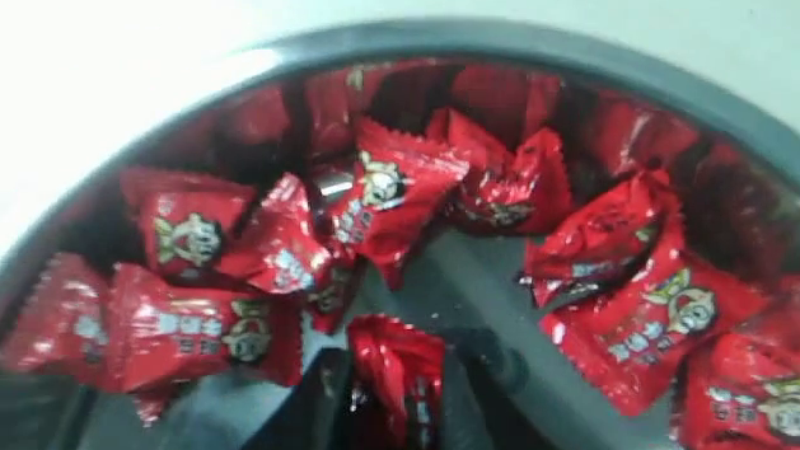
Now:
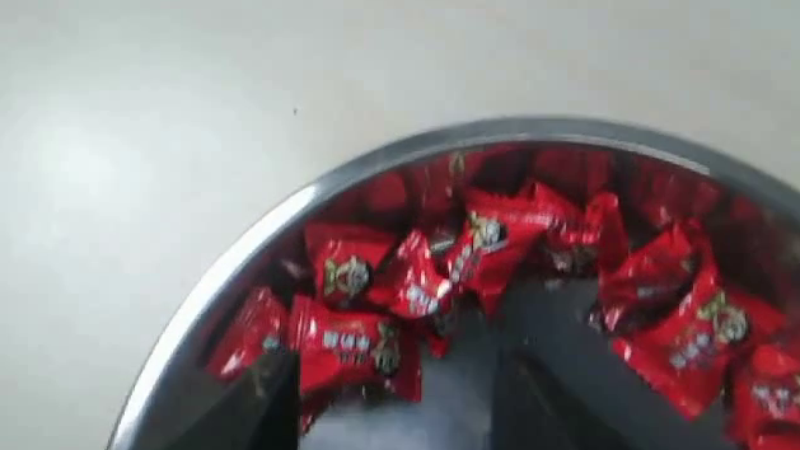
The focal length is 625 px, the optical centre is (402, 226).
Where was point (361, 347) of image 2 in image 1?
[210, 333]
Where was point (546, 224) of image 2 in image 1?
[460, 175]
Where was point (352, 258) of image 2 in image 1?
[194, 217]
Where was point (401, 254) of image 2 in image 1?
[267, 209]
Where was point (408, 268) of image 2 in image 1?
[277, 228]
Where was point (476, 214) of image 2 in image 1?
[369, 156]
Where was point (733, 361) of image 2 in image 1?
[690, 352]
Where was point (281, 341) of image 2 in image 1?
[102, 325]
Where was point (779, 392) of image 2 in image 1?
[742, 398]
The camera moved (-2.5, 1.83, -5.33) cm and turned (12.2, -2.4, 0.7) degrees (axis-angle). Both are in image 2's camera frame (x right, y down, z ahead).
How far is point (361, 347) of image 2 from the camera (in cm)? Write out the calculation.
Match in image 1: (210, 333)
Lens distortion: small
Without the rotation = (210, 333) rotated by (-12.2, 2.4, -0.7) degrees = (230, 478)
Disparity in x = 230 - 361 = -131 px
Pixels from centre = 230 - 402 = -172 px
Depth = (focal length * move right - pixels from centre * move ahead) / disparity = (625 * (-2.5) - (-172) * (-5.33)) / (-131) = (-1562.5 - 916.76) / (-131) = -2479.26 / (-131) = 18.9 cm
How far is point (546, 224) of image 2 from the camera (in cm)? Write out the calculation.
Match in image 1: (460, 175)
Lens distortion: small
Without the rotation = (460, 175) rotated by (-12.2, 2.4, -0.7) degrees = (487, 308)
Disparity in y = 308 - 224 = 84 px
Pixels from centre = 308 - 226 = 82 px
Depth = (focal length * move down - pixels from centre * move ahead) / disparity = (625 * 1.83 - 82 * (-5.33)) / 84 = (1143.75 - (-437.06)) / 84 = 1580.81 / 84 = 18.8 cm
